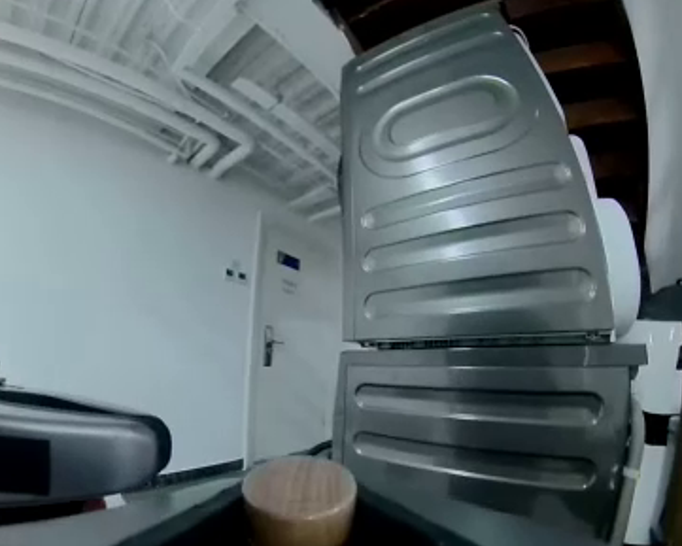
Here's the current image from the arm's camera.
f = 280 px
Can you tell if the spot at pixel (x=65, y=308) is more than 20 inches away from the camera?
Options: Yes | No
Yes
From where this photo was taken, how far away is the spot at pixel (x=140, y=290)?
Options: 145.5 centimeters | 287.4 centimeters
145.5 centimeters
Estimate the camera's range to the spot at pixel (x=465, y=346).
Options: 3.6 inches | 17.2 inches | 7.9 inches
17.2 inches
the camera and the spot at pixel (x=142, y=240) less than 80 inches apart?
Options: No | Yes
Yes
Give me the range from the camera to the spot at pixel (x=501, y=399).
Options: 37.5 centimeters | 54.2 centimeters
37.5 centimeters
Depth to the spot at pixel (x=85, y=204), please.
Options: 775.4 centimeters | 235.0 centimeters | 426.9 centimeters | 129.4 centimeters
129.4 centimeters
